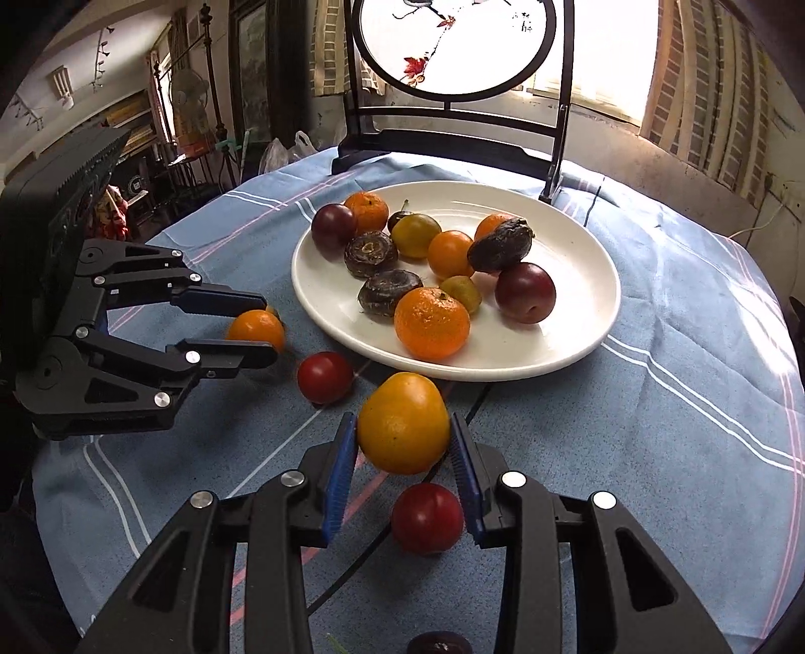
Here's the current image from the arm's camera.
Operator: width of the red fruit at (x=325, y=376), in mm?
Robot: Something like 32 mm.
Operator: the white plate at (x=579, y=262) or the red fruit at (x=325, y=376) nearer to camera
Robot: The red fruit.
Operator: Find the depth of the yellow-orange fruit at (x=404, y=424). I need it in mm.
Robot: Depth: 108 mm.
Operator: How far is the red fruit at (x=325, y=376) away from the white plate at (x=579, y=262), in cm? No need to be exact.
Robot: Roughly 23 cm in a straight line.
